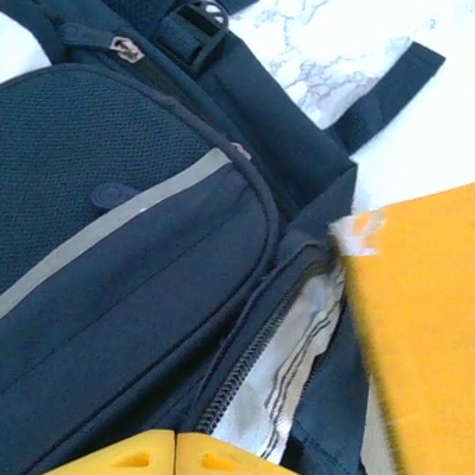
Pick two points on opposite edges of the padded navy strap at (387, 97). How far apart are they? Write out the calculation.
Physical size ≈ 2.1 cm
Endpoints: (375, 85), (400, 110)
Size in pixels = √((400 − 375)² + (110 − 85)²) = 35 px
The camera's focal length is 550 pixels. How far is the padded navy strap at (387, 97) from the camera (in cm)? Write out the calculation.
Depth = focal length × physical size / size in pixels = 550 × 2.1 / 35 = 33.0 cm
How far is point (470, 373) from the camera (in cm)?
15.9
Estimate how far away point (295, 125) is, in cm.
24.5
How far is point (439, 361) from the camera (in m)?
0.162
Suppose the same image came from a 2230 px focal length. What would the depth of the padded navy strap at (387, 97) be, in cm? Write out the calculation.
Depth = focal length × physical size / size in pixels = 2230 × 2.1 / 35 = 133.8 cm
